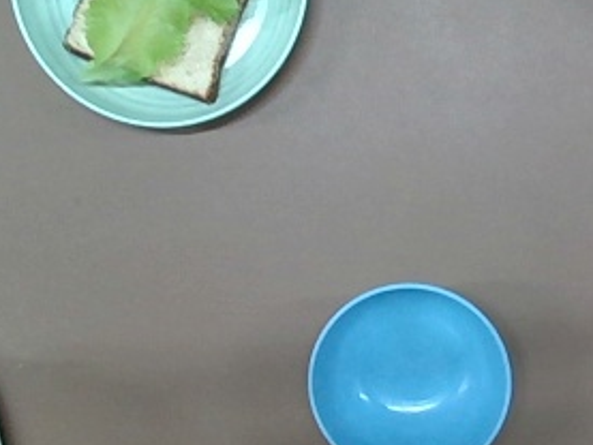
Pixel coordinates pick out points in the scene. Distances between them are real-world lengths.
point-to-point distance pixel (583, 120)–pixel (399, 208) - 0.142 metres
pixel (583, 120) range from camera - 0.556 metres
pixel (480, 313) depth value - 0.542 metres
